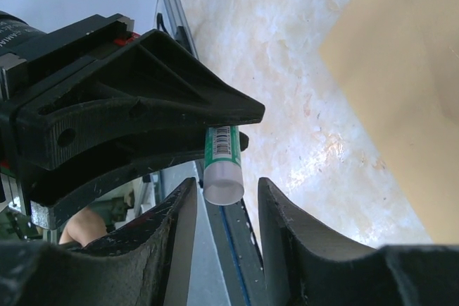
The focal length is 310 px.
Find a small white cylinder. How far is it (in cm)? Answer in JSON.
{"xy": [222, 175], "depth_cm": 14.1}
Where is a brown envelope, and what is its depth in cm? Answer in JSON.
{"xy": [427, 49], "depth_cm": 17.2}
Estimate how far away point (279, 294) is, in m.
0.079
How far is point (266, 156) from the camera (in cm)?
33.9
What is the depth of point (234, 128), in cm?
17.2
